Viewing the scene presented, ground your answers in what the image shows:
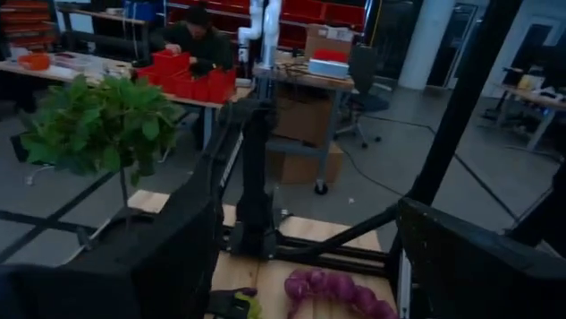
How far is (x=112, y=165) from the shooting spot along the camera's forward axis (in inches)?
18.60

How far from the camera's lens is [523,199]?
2.932 meters

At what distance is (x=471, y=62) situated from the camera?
18.93 inches

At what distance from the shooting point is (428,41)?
5.185 meters

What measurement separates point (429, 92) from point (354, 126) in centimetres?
303.3

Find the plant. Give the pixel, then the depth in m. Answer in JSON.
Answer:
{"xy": [96, 125], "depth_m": 0.444}

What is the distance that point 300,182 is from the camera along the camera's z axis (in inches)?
105.49

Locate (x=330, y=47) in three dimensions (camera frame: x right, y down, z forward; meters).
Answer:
(0.425, -0.998, 2.601)

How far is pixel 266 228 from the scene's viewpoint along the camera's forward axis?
2.418 ft

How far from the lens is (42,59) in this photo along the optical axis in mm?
2120

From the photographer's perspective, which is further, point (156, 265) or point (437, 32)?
point (437, 32)

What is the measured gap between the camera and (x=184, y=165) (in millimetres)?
2722

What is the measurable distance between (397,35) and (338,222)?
4361 millimetres

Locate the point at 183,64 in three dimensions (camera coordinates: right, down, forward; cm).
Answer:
(-72.6, -68.9, 212.3)

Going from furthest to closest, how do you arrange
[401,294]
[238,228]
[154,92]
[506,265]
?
[238,228], [401,294], [154,92], [506,265]

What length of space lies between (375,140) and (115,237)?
362.2cm

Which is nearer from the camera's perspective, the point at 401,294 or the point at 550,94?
the point at 401,294

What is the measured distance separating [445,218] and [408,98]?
5.887 metres
